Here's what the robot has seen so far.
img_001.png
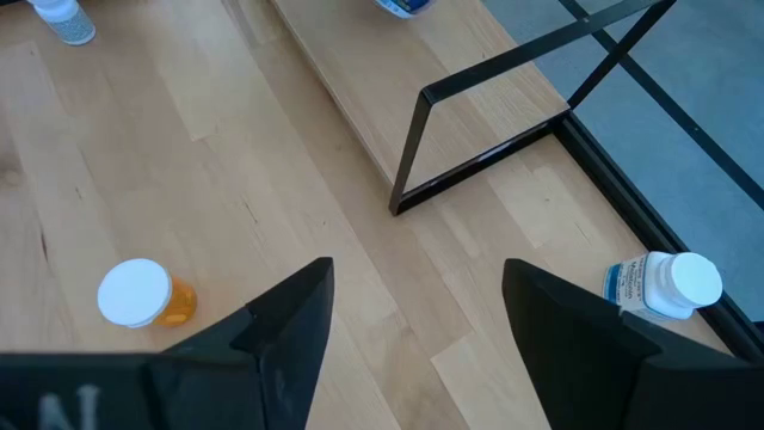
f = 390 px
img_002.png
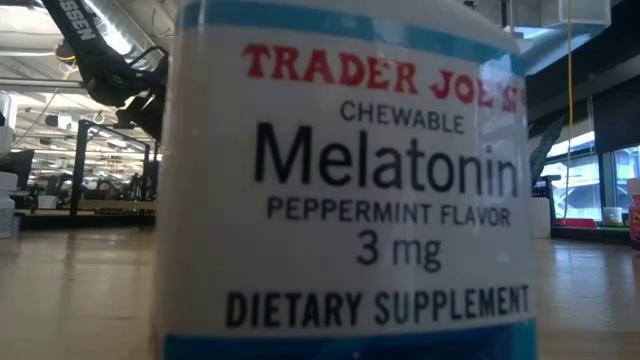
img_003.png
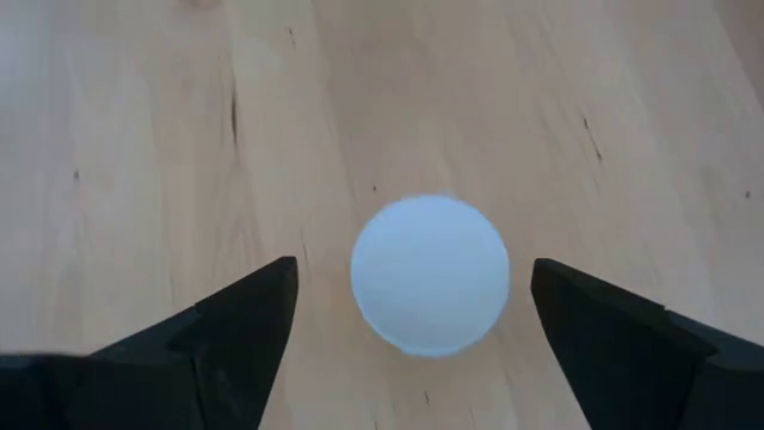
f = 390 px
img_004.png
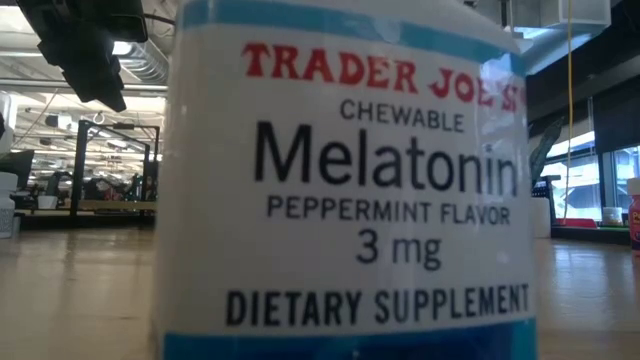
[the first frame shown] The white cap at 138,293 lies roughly 0.234 metres from the fingertips.
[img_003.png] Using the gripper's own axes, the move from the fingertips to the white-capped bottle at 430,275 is 0.004 metres right, 0.001 metres up and 0.000 metres forward.
